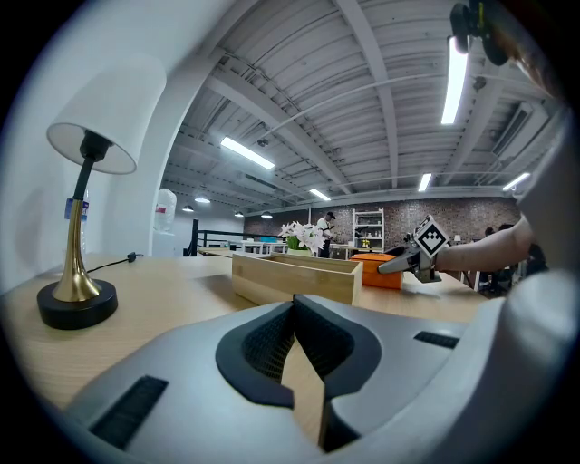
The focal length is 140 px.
* **lens-to-orange pack @ <392, 280> distance (m):** 0.28
* **pixel <345, 127> depth (m):** 1.92
* **the container @ <290, 275> z-depth (m):** 0.18
* **pixel <301, 264> observed depth (m):** 0.30
* **greater camera distance (pixel <293, 111>, pixel <297, 218>):** pixel <297, 218>
